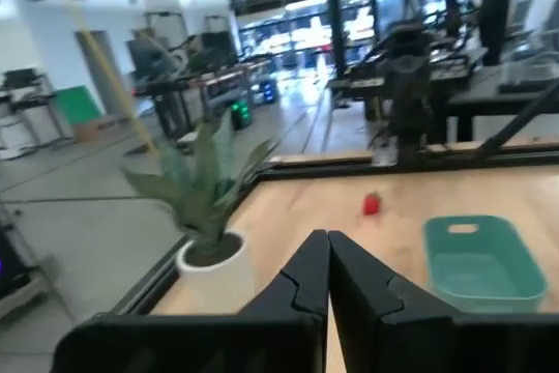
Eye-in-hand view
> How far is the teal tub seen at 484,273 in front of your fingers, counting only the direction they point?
Approximately 10.2 in
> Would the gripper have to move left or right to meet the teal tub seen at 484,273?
Right
